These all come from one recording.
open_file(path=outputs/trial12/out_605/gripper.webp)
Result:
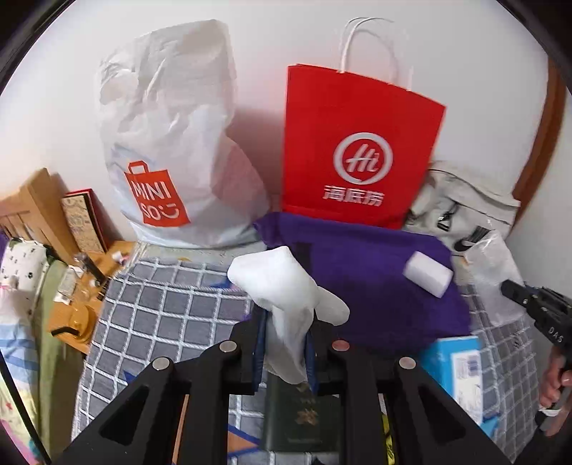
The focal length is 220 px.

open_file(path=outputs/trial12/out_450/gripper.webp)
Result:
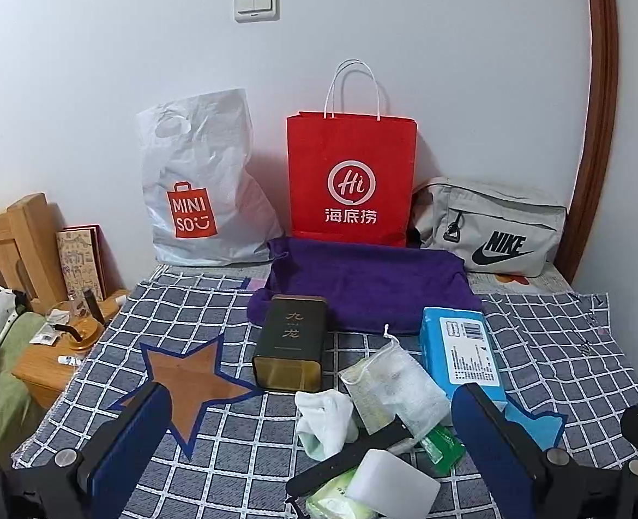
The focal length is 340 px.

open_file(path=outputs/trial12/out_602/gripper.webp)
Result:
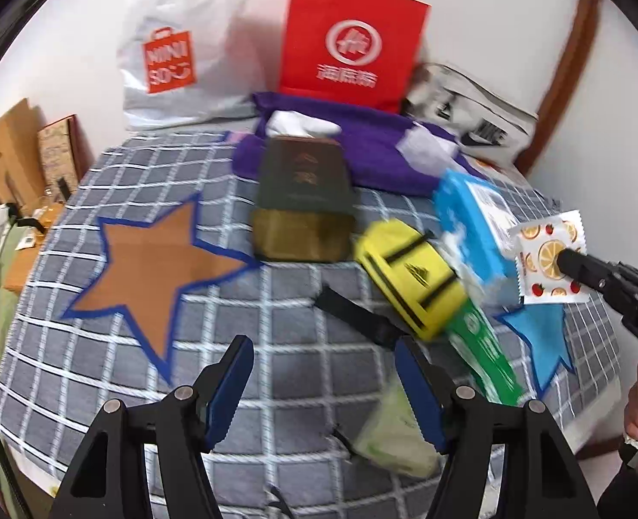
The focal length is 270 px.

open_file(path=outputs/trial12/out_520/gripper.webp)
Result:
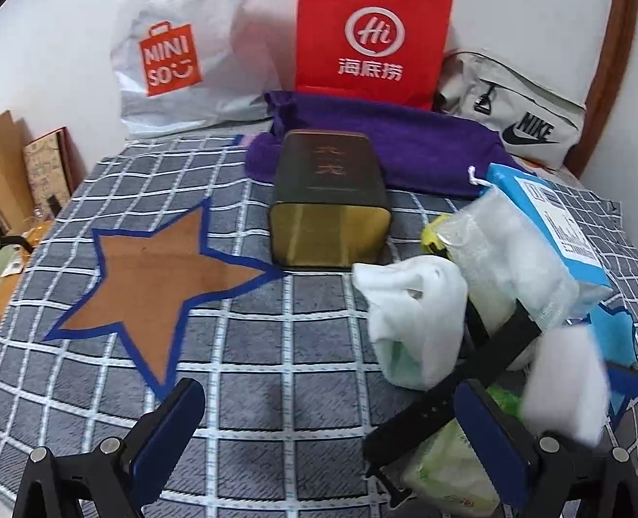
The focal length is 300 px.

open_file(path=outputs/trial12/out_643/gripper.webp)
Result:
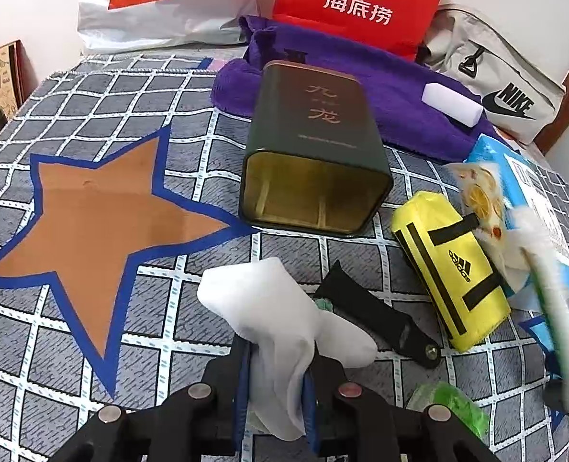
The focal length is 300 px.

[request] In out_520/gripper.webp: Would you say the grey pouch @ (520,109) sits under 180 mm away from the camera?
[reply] nope
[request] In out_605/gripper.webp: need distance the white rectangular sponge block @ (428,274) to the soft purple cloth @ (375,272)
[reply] 91 mm
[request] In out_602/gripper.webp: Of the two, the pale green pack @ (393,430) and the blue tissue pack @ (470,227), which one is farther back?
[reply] the blue tissue pack
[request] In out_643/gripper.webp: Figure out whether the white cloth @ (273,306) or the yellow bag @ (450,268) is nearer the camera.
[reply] the white cloth
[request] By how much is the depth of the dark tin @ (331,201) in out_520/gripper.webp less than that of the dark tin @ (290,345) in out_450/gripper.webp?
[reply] 191 mm
